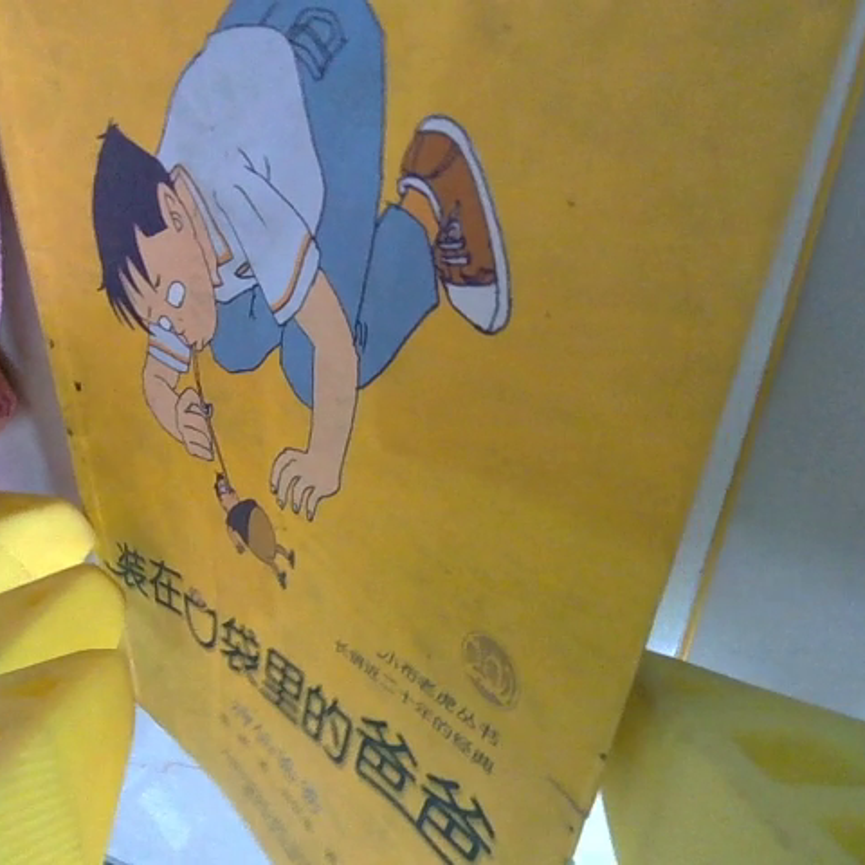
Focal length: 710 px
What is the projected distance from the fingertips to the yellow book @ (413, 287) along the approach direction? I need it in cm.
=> 1.3 cm
